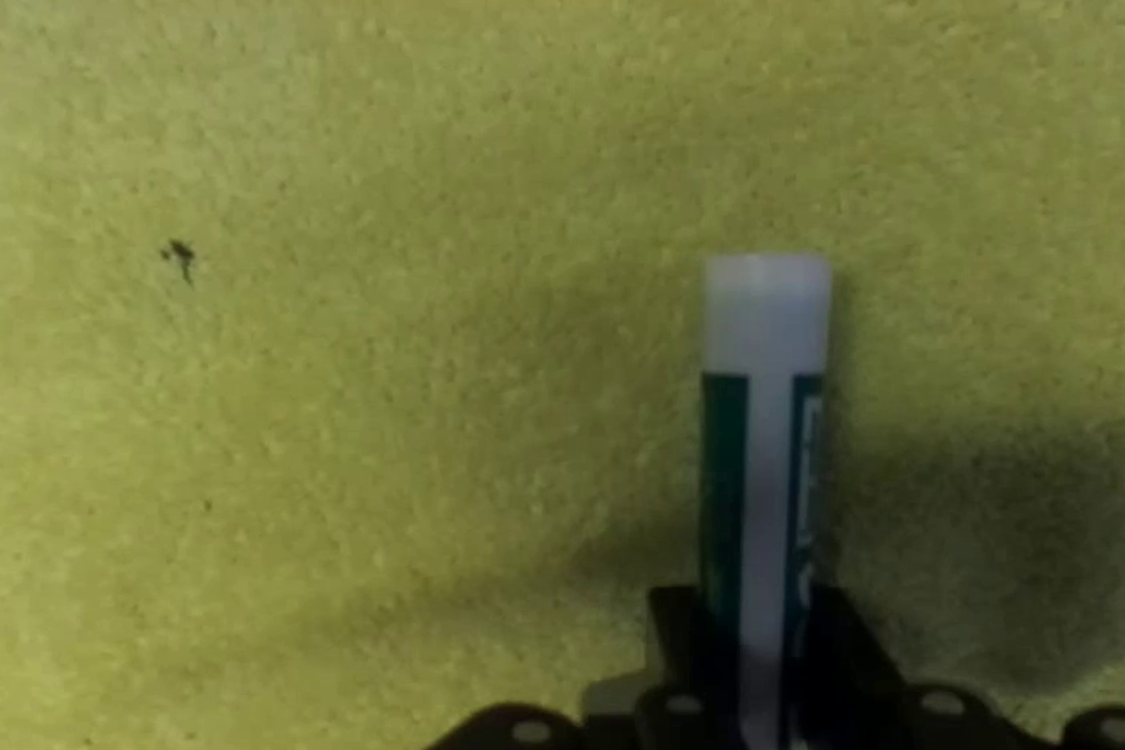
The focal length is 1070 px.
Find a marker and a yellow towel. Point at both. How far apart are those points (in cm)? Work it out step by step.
Marker: pixel (769, 289), depth ≈ 14.5 cm
Yellow towel: pixel (272, 460), depth ≈ 18.4 cm
Gap across the image ≈ 8.1 cm
Depth gap = 18.4 − 14.5 = 3.9 cm
Straight-line distance = √(gap across the image² + depth gap²) = √(8.1² + 3.9²) = 9.0 cm
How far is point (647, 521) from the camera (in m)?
0.17
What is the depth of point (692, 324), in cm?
16.8
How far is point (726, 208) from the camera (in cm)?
16.4
